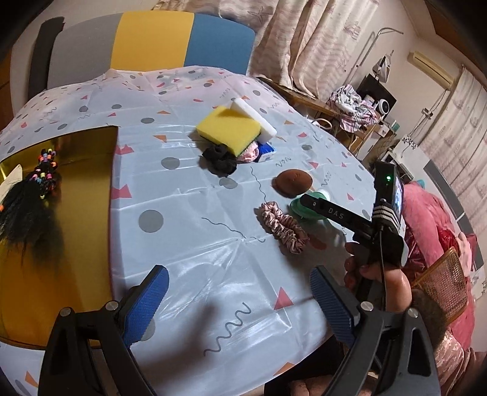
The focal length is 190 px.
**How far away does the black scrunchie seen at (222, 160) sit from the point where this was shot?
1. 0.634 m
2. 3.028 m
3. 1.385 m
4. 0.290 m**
4

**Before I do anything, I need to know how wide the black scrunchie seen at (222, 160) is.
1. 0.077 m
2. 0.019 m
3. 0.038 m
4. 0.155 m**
3

